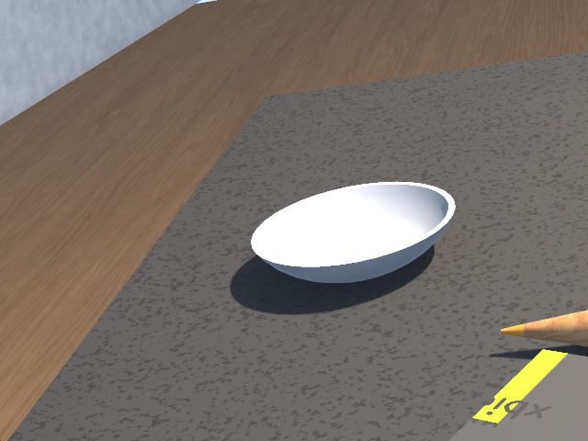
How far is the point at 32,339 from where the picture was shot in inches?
99.02

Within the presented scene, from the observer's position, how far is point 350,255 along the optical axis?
0.590 metres

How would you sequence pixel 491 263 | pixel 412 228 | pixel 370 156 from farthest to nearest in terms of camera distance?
pixel 370 156 → pixel 412 228 → pixel 491 263

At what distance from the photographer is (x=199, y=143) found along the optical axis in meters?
3.506

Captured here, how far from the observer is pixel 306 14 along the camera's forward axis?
475.6 centimetres

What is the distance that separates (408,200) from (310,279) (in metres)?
0.077

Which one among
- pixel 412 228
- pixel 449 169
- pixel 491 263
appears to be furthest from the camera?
pixel 449 169

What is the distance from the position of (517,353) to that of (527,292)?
51 millimetres

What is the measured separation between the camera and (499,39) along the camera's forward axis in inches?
152.25

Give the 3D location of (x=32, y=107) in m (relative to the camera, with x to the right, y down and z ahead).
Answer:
(-0.871, -0.378, 4.300)

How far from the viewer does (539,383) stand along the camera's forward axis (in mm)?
392

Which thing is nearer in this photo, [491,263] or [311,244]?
[491,263]

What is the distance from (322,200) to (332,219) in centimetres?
1.1

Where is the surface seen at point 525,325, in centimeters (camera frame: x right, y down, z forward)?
(8.5, 3.9, 47.7)

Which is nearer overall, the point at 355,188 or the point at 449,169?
the point at 355,188

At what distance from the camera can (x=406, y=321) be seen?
526 millimetres

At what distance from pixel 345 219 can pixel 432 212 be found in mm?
47

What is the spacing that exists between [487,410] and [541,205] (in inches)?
9.50

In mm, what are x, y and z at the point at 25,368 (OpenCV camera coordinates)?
(-499, 275, 2396)

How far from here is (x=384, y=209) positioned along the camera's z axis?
619 mm

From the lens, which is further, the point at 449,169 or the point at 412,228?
the point at 449,169

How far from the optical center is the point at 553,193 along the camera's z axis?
620 mm

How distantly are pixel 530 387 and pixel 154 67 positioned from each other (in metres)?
4.152
